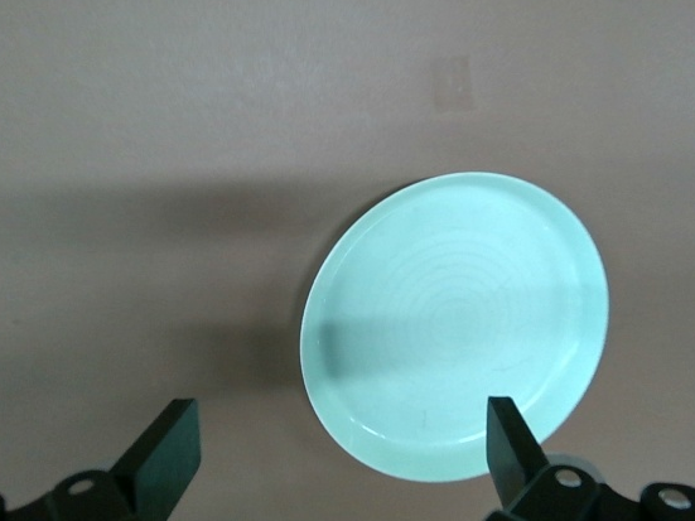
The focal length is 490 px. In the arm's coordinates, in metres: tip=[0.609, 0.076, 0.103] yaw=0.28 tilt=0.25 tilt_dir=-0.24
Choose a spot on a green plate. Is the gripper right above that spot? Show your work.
Green plate: pixel (455, 326)
Spot straight below the gripper: (313, 303)
Offset right in the picture ≈ 0.084 m
Offset up in the picture ≈ -0.026 m
Picture right, in the arm's axes = (cos(yaw), sin(yaw)) = (cos(0.28), sin(0.28)) = (0.961, 0.276)
Picture up, in the arm's axes = (-sin(yaw), cos(yaw)) = (-0.276, 0.961)
Move = offset right × picture right + offset up × picture up = 0.084 × (0.961, 0.276) + (-0.026) × (-0.276, 0.961) = (0.088, -0.002) m
Goal = tip + move = (0.609, 0.076) + (0.088, -0.002) = (0.697, 0.074) m
Distance to move = √(0.088² + (-0.002)²) = 0.088 m
Lined up (within 0.02 m)? 0.088 ≥ 0.02, so no
